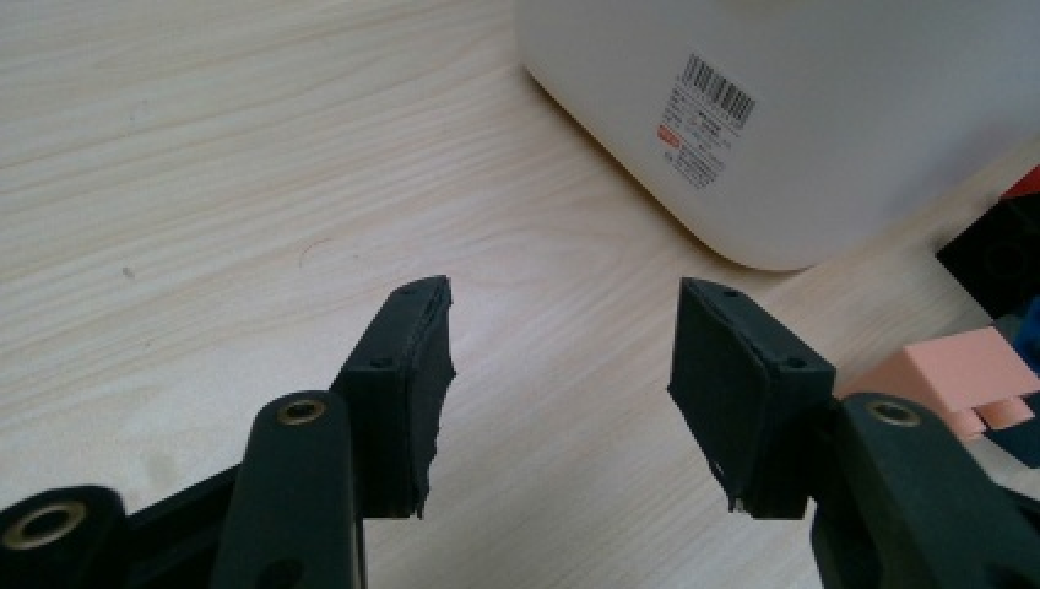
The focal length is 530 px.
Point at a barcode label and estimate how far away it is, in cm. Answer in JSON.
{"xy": [702, 79], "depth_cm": 15.0}
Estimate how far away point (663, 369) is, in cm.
16.6
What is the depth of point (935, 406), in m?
0.136
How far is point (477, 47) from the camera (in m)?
0.255
